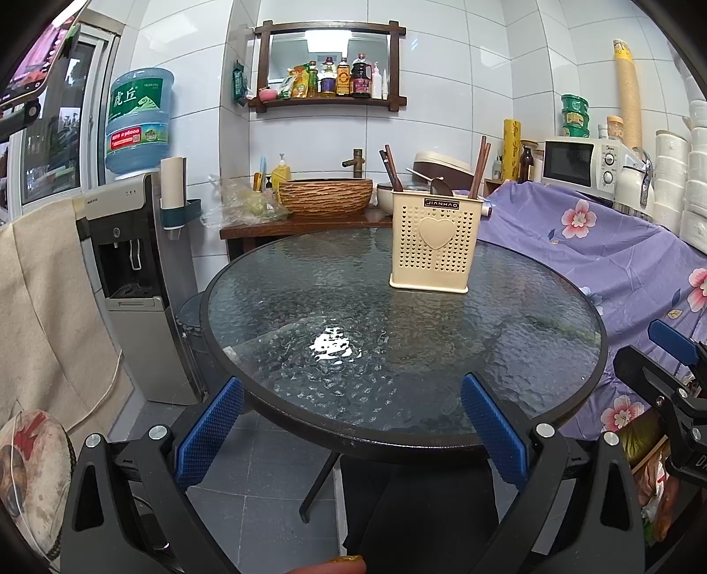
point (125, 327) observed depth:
766 mm.
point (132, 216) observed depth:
608 mm.
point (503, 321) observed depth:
347 mm.
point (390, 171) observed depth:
407 mm.
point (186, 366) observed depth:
881 mm.
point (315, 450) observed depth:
871 mm.
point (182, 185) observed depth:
680 mm.
